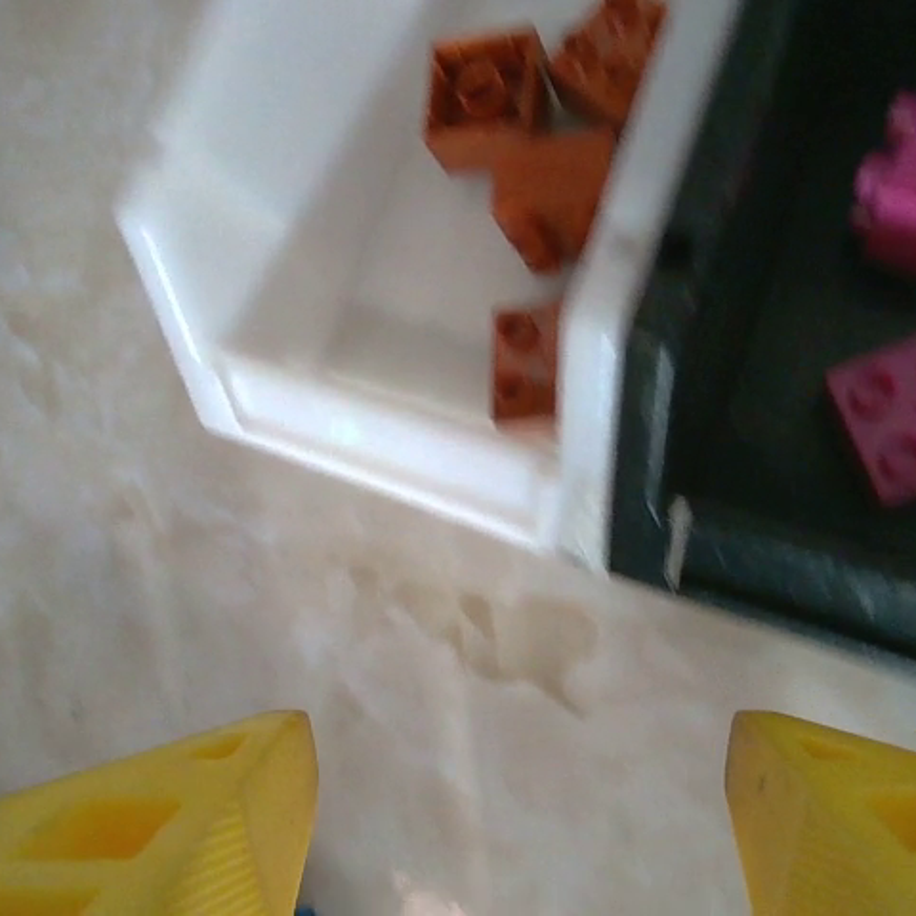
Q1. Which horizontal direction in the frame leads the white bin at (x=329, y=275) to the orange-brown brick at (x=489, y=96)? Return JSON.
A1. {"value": "right"}

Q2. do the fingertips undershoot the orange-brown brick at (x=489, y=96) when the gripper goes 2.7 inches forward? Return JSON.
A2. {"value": true}

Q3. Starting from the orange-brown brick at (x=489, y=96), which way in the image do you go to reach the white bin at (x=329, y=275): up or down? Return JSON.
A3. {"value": "down"}

